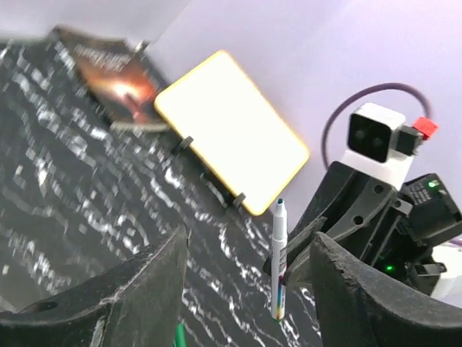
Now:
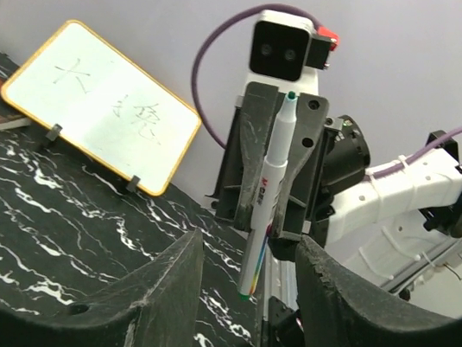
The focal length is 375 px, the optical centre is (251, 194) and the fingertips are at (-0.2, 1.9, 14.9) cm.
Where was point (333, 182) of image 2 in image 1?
[429, 236]
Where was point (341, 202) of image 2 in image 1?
[455, 263]
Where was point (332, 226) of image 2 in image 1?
[441, 283]
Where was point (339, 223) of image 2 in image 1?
[448, 282]
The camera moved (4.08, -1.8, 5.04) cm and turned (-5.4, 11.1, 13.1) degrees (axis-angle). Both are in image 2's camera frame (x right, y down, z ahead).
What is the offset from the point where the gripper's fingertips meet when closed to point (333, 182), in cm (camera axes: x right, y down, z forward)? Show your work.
Match in image 1: (429, 236)
Lens distortion: too large to triangulate
Estimated depth ≈ 34.7 cm
Right of the camera = (x - centre x) · depth / focal length = (333 - 251) · 34.7 / 375 = 7.6 cm
Down from the camera = (y - centre y) · depth / focal length = (182 - 194) · 34.7 / 375 = -1.1 cm
From the fingertips = (right, down, depth) - fingertips = (7.6, -1.1, 34.7) - (-0.2, 1.9, 14.9) = (7.8, -3.0, 19.8) cm
Would the fingertips close on that exact spot? no
